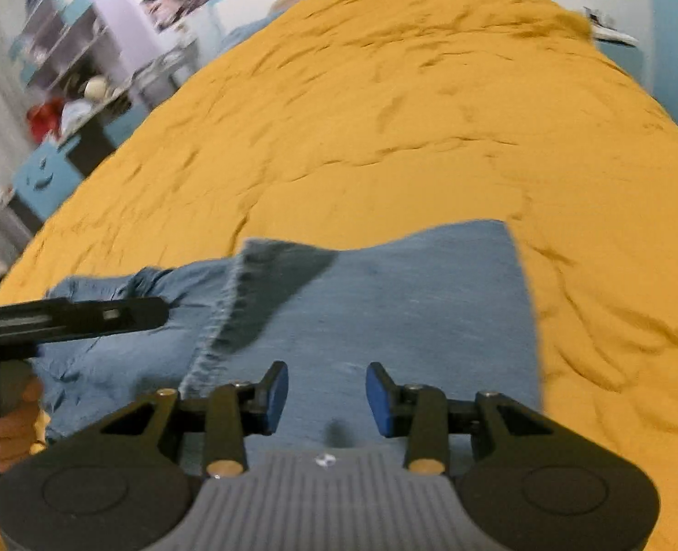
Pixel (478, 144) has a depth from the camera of 434 millimeters.
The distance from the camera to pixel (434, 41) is 775 millimeters.
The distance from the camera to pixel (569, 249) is 279 millimeters.
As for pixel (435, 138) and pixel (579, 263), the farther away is pixel (435, 138).
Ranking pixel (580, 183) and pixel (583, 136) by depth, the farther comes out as pixel (583, 136).
